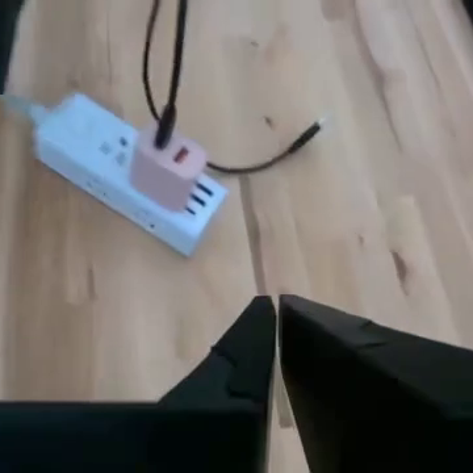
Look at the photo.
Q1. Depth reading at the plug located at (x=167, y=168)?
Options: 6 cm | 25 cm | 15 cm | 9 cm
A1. 25 cm

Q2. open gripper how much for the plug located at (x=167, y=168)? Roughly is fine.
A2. 4 cm.

